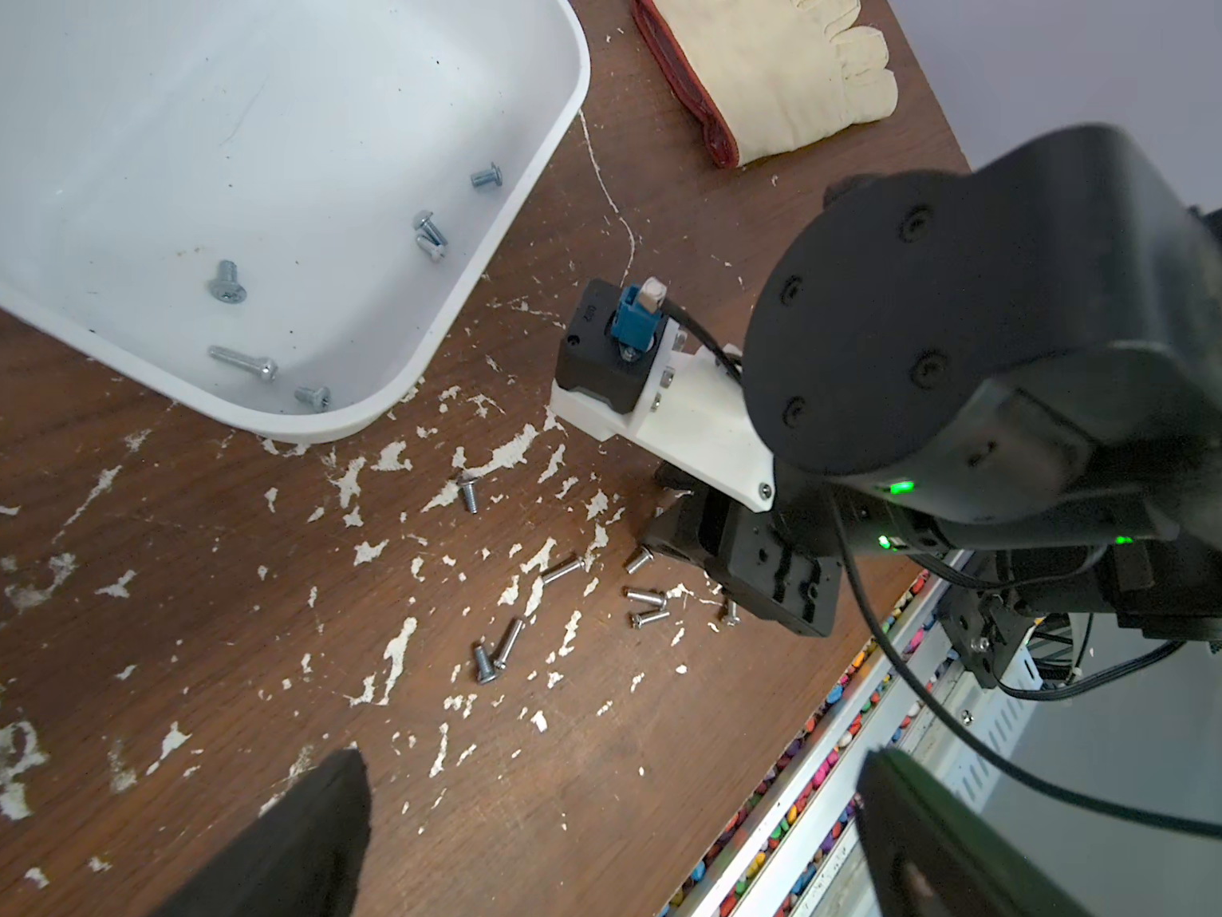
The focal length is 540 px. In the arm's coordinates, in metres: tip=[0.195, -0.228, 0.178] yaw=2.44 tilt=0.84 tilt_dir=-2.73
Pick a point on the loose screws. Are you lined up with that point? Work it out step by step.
Loose screws: at (486, 669)
Where the gripper would land if lowered vertically: (443, 686)
Error right in the image ≈ 0.018 m
Error up in the image ≈ 0.007 m
Image right, in the arm's axes = (cos(yaw), sin(yaw)) = (cos(2.44), sin(2.44)) = (-0.764, 0.645)
Image up, in the arm's axes = (-sin(yaw), cos(yaw)) = (-0.645, -0.764)
Move = error right × image right + error up × image up = 0.018 × (-0.764, 0.645) + 0.007 × (-0.645, -0.764) = (-0.018, 0.006) m
New position = tip + move = (0.195, -0.228) + (-0.018, 0.006) = (0.177, -0.222) m
Distance to move = √((-0.018)² + 0.006²) = 0.019 m
Lined up (within 0.02 m)? 0.019 < 0.02, so yes
